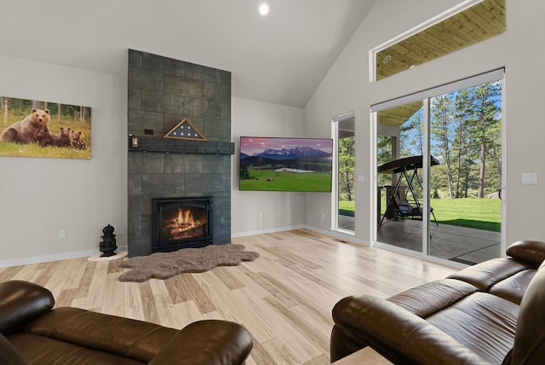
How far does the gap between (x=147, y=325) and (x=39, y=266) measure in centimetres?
339

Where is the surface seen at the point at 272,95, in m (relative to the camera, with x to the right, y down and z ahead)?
(0.01, -1.82, 5.19)

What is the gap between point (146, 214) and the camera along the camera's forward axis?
375cm

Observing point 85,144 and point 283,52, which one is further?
point 283,52

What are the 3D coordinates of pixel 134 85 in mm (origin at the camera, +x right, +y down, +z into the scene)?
(-2025, -1414, 3641)

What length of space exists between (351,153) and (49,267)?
16.4 ft

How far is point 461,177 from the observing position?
330 centimetres

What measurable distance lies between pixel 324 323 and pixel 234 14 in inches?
157

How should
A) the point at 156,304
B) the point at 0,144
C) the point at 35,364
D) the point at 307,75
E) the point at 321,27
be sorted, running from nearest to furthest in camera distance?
1. the point at 35,364
2. the point at 156,304
3. the point at 0,144
4. the point at 321,27
5. the point at 307,75

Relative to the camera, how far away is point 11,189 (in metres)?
3.30

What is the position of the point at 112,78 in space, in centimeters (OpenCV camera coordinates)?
(-252, -164, 392)

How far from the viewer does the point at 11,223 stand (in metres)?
3.30

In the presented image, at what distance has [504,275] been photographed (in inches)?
63.9

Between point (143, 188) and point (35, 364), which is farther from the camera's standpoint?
point (143, 188)

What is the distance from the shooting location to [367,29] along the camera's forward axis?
422cm

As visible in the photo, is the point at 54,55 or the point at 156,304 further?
the point at 54,55

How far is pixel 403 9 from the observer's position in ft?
12.1

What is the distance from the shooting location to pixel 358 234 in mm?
4434

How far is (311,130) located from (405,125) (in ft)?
6.96

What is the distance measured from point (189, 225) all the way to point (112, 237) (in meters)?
1.08

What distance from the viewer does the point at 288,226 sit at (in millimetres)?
5617

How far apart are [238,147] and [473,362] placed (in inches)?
185

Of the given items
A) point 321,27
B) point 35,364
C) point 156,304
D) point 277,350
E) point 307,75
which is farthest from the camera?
point 307,75
